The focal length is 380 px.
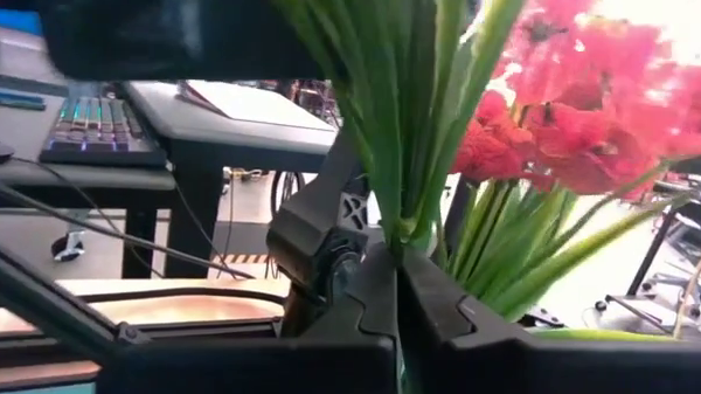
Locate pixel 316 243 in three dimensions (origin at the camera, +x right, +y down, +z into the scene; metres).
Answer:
(-0.028, 0.038, 0.308)

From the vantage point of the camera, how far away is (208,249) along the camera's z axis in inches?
25.80

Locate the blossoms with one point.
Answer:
[564, 115]

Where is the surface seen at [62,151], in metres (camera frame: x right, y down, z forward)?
(-0.396, -0.063, 0.525)

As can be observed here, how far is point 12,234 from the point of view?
1733 millimetres

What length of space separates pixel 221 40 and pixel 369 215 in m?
0.27

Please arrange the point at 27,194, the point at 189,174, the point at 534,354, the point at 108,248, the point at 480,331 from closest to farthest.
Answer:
the point at 534,354, the point at 480,331, the point at 27,194, the point at 189,174, the point at 108,248

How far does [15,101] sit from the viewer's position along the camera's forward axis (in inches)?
29.64

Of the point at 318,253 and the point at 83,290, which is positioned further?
the point at 83,290

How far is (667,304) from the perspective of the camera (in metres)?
2.47

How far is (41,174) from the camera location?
1.623 ft

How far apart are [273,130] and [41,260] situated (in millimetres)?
1525

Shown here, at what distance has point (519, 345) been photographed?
0.127ft

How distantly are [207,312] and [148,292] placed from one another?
0.218ft

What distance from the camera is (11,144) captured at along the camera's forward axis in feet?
1.77

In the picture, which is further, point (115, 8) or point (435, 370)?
point (115, 8)

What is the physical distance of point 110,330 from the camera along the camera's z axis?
0.901ft

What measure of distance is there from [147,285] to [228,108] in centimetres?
48.8
